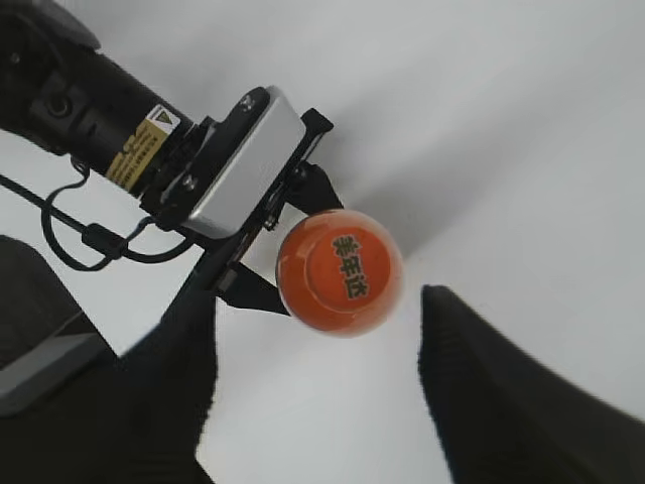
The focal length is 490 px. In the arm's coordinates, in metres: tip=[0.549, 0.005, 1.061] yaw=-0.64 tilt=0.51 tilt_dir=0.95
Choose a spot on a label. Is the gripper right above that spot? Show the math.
Label: pixel (128, 165)
Going straight down, the gripper lands at: (319, 308)
Error right in the picture ≈ -0.101 m
Error up in the picture ≈ 0.069 m
Picture right, in the arm's axes = (cos(yaw), sin(yaw)) = (cos(-0.64), sin(-0.64)) = (0.802, -0.597)
Picture up, in the arm's axes = (-sin(yaw), cos(yaw)) = (0.597, 0.802)
Move = error right × picture right + error up × picture up = -0.101 × (0.802, -0.597) + 0.069 × (0.597, 0.802) = (-0.040, 0.116) m
Goal = tip + move = (0.549, 0.005) + (-0.040, 0.116) = (0.509, 0.121) m
Length of the move = √((-0.040)² + 0.116²) = 0.123 m
Lined up (within 0.02 m)? 0.123 ≥ 0.02, so no
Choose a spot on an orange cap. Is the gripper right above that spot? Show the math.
Orange cap: pixel (339, 261)
Going straight down, the gripper lands at: (319, 308)
Error right in the picture ≈ 0.007 m
Error up in the picture ≈ 0.017 m
Picture right, in the arm's axes = (cos(yaw), sin(yaw)) = (cos(-0.64), sin(-0.64)) = (0.802, -0.597)
Picture up, in the arm's axes = (-sin(yaw), cos(yaw)) = (0.597, 0.802)
Move = error right × picture right + error up × picture up = 0.007 × (0.802, -0.597) + 0.017 × (0.597, 0.802) = (0.016, 0.009) m
Goal = tip + move = (0.549, 0.005) + (0.016, 0.009) = (0.565, 0.014) m
Length of the move = √(0.016² + 0.009²) = 0.018 m
Lined up (within 0.02 m)? 0.018 < 0.02, so yes
